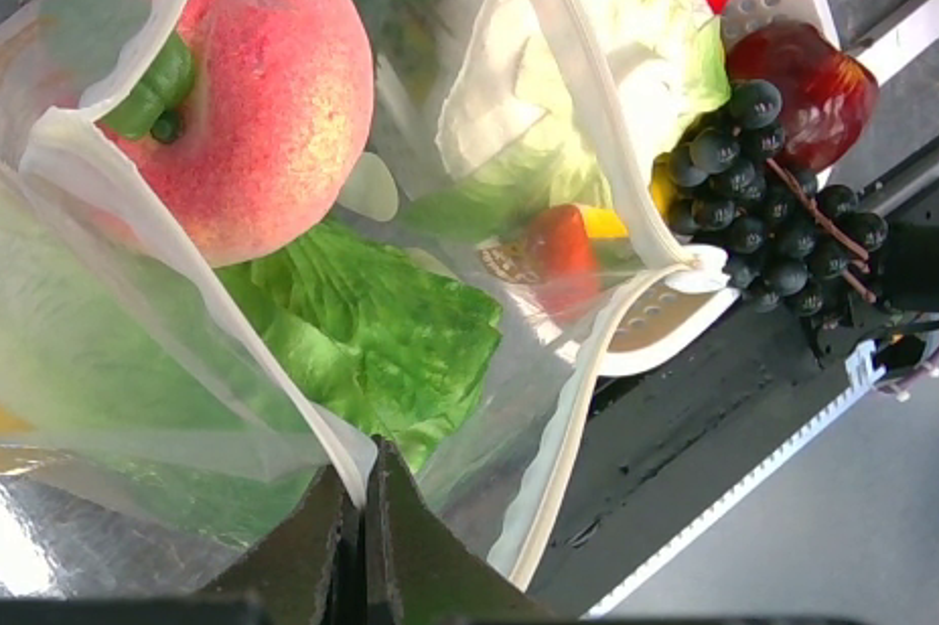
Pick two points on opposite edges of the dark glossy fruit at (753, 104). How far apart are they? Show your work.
Actual span: about 2.1 cm
Edges: (727, 104), (781, 104)
Span in pixels = 781 - 727 = 54 px
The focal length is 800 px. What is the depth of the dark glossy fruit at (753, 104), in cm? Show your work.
Depth = focal length * actual span / span in pixels = 800 * 2.1 / 54 = 31.1 cm
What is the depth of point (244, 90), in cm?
15.9
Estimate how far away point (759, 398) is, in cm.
55.0
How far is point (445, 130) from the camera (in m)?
0.269
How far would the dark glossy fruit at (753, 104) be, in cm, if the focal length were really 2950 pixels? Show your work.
Depth = focal length * actual span / span in pixels = 2950 * 2.1 / 54 = 114.7 cm
